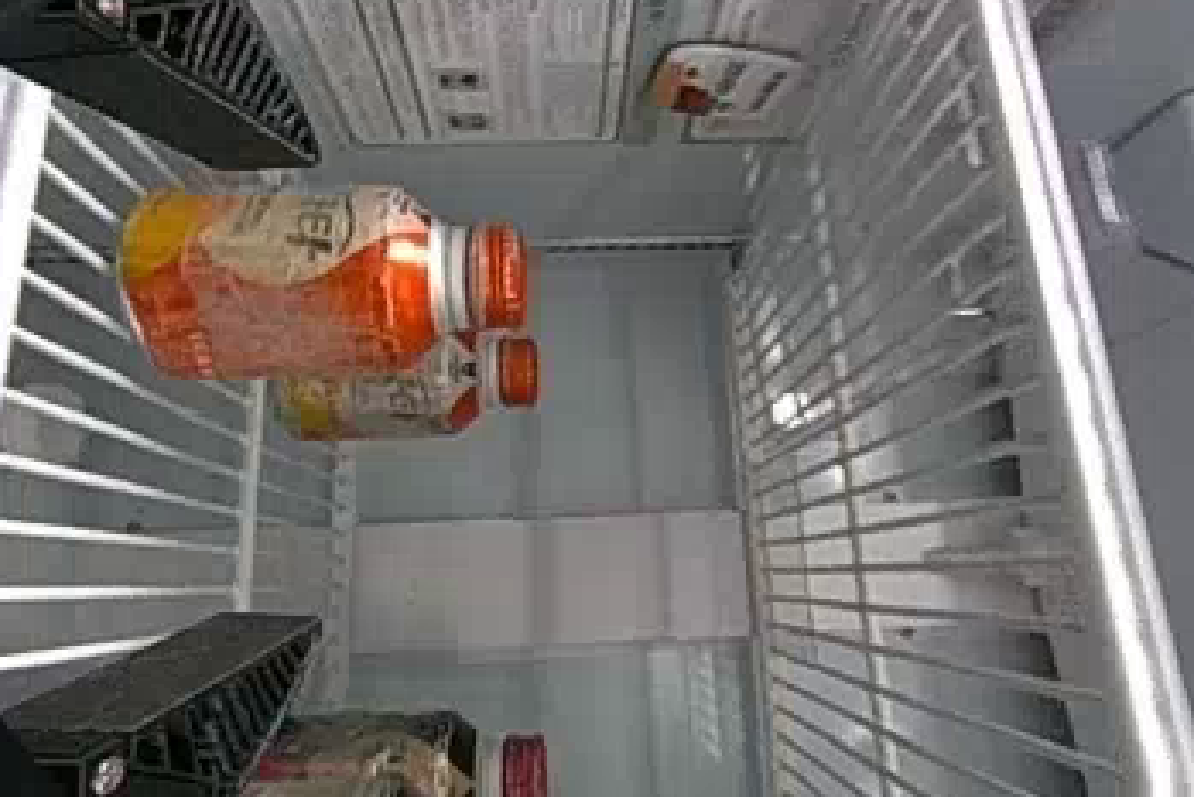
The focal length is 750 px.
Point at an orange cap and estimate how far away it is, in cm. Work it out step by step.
Location: (497, 244)
Opposite edges: (499, 224), (499, 326)
Span in the image = 326 - 224 = 102 px
True span ≈ 3.6 cm
Depth = focal length * true span / span in the image = 750 * 3.6 / 102 = 26.5 cm
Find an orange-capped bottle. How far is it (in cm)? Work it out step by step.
Location: (282, 282)
Opposite edges: (125, 288), (525, 275)
Span in the image = sqrt((525 - 125)^2 + (288 - 275)^2) = 400 px
True span ≈ 12.7 cm
Depth = focal length * true span / span in the image = 750 * 12.7 / 400 = 23.8 cm
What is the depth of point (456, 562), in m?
0.498
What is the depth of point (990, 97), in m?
0.213
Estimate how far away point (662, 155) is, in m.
0.425
